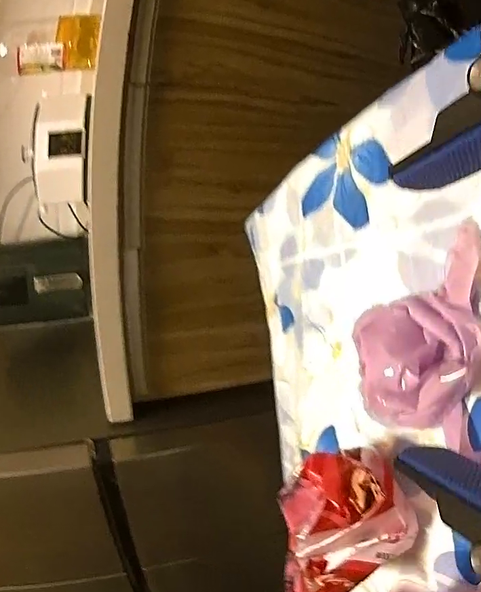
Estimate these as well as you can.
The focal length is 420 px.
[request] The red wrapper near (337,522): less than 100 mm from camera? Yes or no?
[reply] no
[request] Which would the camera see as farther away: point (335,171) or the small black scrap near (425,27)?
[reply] The small black scrap near (425,27), I'd say.
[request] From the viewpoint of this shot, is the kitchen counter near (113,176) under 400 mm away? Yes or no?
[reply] no
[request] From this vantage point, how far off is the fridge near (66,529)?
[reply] 695 mm or so.
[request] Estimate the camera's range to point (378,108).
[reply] Maybe 233 mm.
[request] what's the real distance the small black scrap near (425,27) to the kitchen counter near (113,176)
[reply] About 586 mm, straight-line.
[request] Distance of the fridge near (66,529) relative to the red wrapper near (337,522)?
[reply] They're about 750 mm apart.
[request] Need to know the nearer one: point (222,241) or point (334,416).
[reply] It's point (334,416).
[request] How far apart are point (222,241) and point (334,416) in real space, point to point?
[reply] Just about 539 mm.
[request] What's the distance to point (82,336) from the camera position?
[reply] The camera is 1158 mm from point (82,336).
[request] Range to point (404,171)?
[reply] 98 mm or so.
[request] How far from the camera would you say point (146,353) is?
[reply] Around 801 mm.
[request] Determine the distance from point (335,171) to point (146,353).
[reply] Approximately 612 mm.
